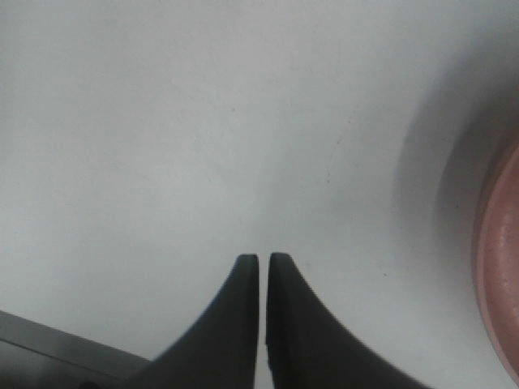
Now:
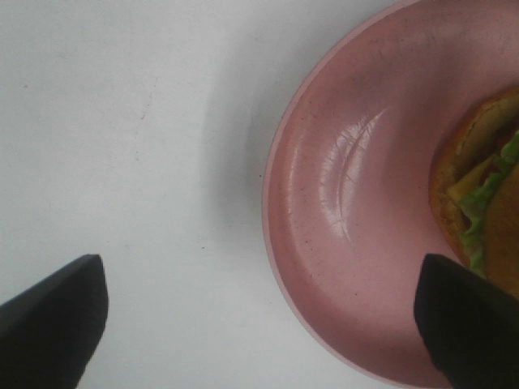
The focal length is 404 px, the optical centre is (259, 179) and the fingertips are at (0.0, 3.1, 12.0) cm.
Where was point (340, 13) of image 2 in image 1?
out of view
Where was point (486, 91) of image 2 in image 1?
out of view
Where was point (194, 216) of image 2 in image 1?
[379, 242]
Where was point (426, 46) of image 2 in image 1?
out of view
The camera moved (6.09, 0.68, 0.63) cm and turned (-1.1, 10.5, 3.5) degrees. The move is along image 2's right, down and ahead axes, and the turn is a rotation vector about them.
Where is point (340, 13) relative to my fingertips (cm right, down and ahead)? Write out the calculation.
Same point in image 1: out of view, so can't triangulate
Estimated depth ≈ 20.8 cm
Right of the camera = (x - centre x) × depth / focal length = (340 - 259) × 20.8 / 404 = 4.2 cm
Down from the camera = (y - centre y) × depth / focal length = (13 - 179) × 20.8 / 404 = -8.5 cm
From the fingertips = (right, down, depth) - fingertips = (4.2, -8.5, 20.8) - (0.0, 3.1, 12.0) = (4.2, -11.6, 8.8) cm
If I closed now, would that point be between the fingertips? no
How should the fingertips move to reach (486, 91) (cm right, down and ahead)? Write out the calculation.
Same point in image 1: out of view, so can't triangulate
Estimated depth ≈ 20.9 cm
Right of the camera ≈ 11.6 cm
Down from the camera ≈ -4.5 cm
From the fingertips = (right, down, depth) - fingertips = (11.6, -4.5, 20.9) - (0.0, 3.1, 12.0) = (11.6, -7.6, 8.9) cm
If I closed now, would that point be between the fingertips? no
